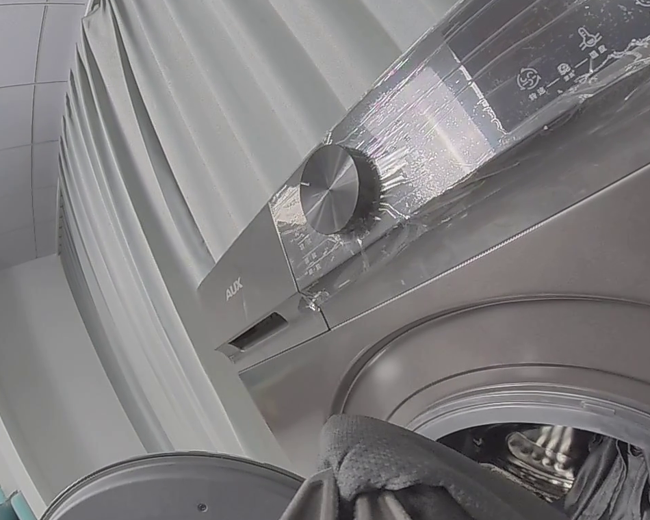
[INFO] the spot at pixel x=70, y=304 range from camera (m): 3.478
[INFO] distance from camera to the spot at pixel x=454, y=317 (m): 0.223
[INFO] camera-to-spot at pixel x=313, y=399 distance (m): 0.343
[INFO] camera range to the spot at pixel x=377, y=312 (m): 0.252
